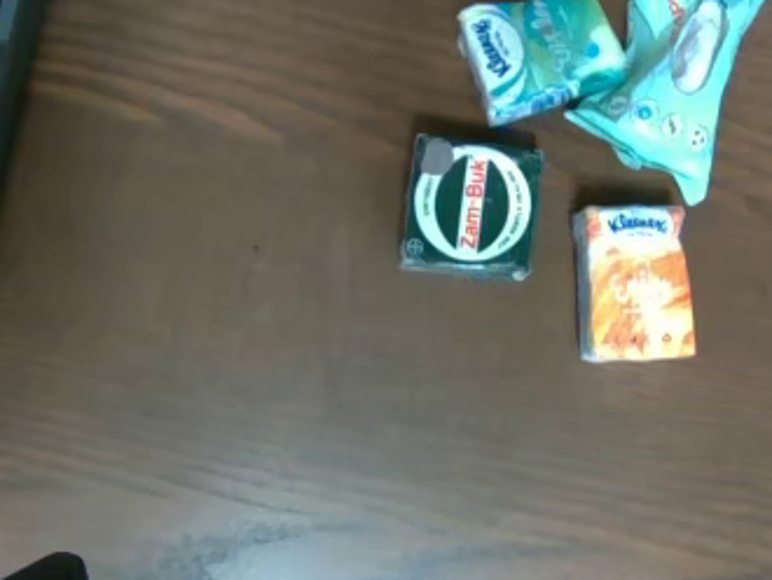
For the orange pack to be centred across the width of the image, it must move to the left.
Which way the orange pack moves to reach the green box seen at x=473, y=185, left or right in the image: left.
